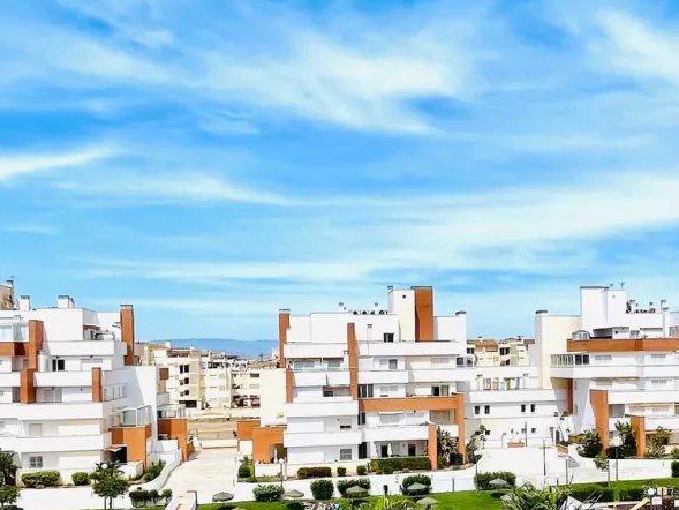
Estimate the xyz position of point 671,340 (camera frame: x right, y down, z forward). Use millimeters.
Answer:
(21984, 5781, 51889)

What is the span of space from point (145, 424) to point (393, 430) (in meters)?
16.7

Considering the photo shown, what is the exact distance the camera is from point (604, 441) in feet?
166

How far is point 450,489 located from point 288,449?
9745 mm

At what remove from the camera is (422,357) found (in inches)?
2009

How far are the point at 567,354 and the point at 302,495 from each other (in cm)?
2371

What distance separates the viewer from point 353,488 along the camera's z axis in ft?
138

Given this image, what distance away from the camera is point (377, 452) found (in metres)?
49.3

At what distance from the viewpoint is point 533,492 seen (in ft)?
52.7

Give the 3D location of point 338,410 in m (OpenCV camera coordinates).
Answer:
(0.09, 9.21, 47.67)

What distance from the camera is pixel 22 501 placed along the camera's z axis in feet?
138

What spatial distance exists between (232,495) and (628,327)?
29.5 m

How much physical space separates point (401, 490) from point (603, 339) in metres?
20.3

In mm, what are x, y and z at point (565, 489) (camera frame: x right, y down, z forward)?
(4723, 4933, 16337)

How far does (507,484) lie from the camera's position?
136 ft

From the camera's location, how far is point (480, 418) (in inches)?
2167

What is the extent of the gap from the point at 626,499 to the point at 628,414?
1234 centimetres

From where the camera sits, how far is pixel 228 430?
74.9 meters
